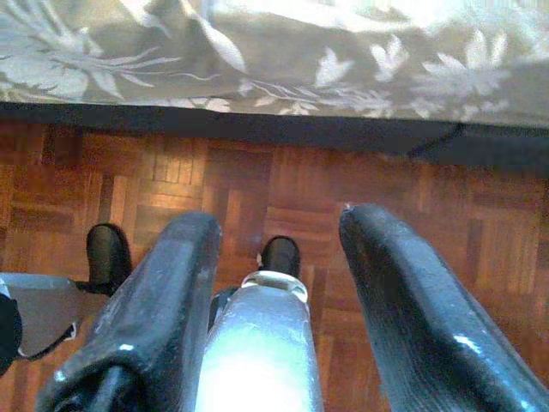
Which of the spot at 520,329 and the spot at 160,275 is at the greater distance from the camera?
The spot at 520,329
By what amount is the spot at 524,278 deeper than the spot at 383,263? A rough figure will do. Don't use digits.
Sixty centimetres
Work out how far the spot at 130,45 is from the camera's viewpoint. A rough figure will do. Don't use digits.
Thirty centimetres
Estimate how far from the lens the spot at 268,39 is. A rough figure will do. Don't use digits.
Twenty-nine centimetres
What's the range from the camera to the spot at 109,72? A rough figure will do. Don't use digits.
Thirty-six centimetres
